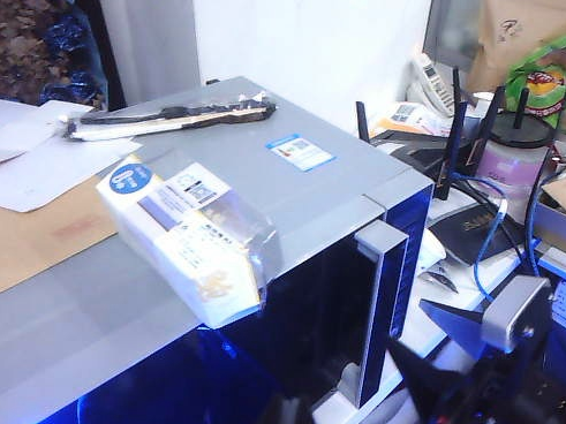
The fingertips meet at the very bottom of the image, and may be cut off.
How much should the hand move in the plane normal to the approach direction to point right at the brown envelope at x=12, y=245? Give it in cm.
Left: 24.2 cm / down: 14.8 cm
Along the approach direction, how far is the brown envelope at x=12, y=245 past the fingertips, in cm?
26.3 cm
